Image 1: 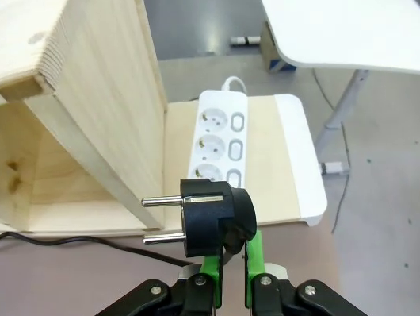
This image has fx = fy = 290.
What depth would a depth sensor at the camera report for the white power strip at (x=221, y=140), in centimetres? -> 36.7
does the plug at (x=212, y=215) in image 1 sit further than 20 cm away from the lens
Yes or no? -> No.
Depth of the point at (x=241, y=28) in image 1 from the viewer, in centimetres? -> 188.5
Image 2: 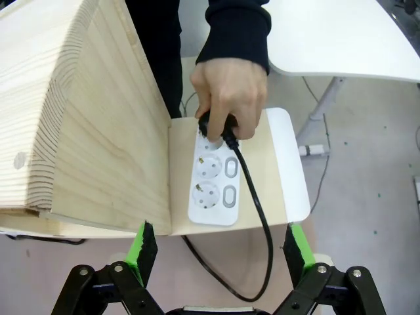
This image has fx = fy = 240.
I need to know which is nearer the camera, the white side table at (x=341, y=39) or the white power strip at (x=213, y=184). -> white power strip
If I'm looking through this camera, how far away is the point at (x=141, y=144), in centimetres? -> 24.7
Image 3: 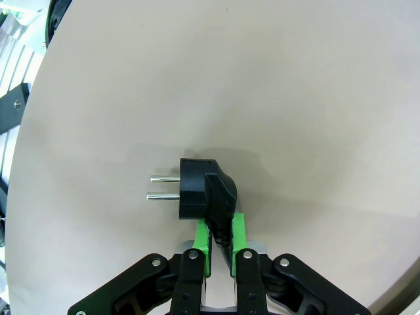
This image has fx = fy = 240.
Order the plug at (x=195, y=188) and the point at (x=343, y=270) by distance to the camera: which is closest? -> plug at (x=195, y=188)
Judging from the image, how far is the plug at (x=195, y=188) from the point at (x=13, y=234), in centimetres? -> 23.5
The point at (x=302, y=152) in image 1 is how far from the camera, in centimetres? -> 39.4
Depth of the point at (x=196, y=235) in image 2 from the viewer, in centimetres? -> 39.4
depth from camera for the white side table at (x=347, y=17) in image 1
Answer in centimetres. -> 65.1
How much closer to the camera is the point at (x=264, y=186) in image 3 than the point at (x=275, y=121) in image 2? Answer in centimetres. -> 24.4
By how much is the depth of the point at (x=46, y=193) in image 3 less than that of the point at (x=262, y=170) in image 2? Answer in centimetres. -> 20.3
